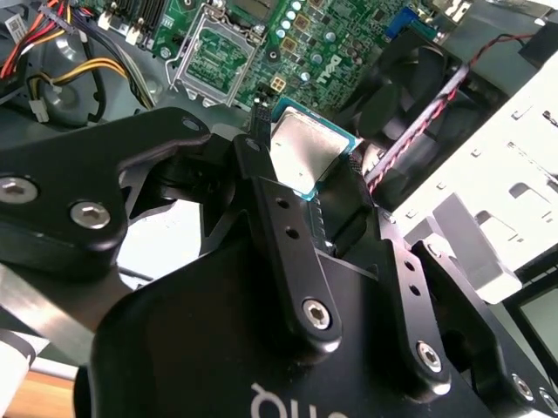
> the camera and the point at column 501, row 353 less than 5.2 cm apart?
no
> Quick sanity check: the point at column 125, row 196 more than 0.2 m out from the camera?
no
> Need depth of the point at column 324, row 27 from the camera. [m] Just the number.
0.270
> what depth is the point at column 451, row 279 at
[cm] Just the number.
11.5
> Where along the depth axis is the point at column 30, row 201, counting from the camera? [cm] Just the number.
6.2
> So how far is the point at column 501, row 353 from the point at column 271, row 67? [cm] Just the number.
26.0
